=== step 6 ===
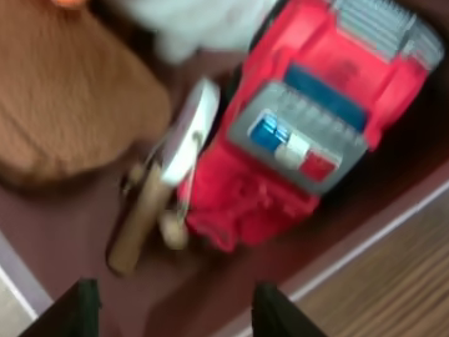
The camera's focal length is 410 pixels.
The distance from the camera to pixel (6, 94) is 12.3 cm.
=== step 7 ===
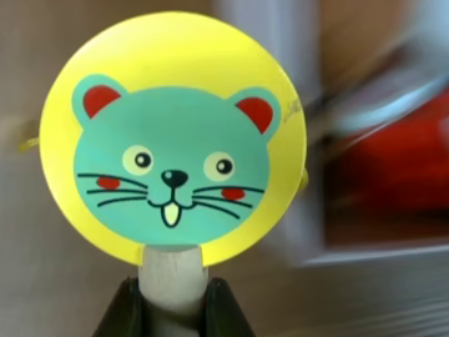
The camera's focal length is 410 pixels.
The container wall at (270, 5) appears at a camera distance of 23.4 cm.
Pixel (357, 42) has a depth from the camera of 24.5 cm.
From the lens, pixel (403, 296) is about 26.7 cm away.
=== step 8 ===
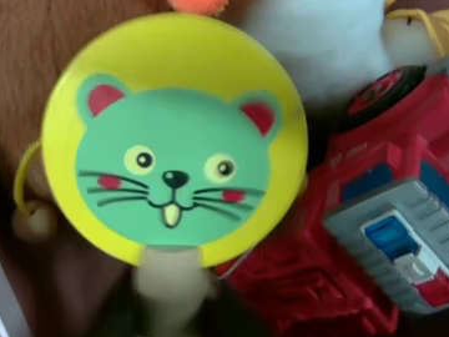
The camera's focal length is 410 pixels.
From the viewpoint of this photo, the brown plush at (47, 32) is 9.0 cm away.
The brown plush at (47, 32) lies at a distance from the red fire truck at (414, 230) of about 10.5 cm.
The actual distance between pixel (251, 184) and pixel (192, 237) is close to 1.6 cm.
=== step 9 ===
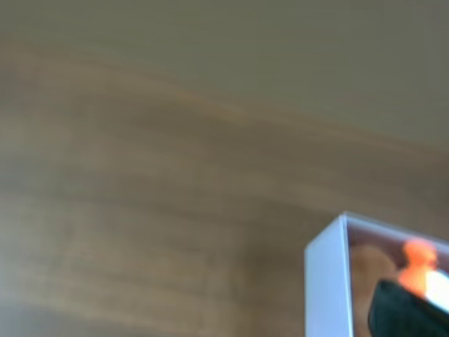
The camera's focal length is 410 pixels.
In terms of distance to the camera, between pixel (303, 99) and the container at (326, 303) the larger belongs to pixel (303, 99).
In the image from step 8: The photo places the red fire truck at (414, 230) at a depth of 11.2 cm.
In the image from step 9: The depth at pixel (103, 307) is 41.7 cm.
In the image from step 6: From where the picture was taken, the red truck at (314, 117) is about 12.9 cm away.
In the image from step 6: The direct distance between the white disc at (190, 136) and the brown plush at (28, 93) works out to 6.4 cm.
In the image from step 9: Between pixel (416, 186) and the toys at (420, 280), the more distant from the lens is pixel (416, 186).
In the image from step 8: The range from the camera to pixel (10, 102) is 9.3 cm.
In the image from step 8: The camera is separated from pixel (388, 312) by 13.3 cm.
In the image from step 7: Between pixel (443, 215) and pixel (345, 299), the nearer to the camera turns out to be pixel (443, 215).
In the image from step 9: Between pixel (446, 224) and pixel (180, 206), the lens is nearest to pixel (180, 206).
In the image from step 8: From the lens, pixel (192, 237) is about 8.3 cm away.
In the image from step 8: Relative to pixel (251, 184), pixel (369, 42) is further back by 6.2 cm.
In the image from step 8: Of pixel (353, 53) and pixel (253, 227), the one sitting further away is pixel (353, 53).
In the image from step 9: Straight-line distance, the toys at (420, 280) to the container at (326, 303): 10.4 cm.
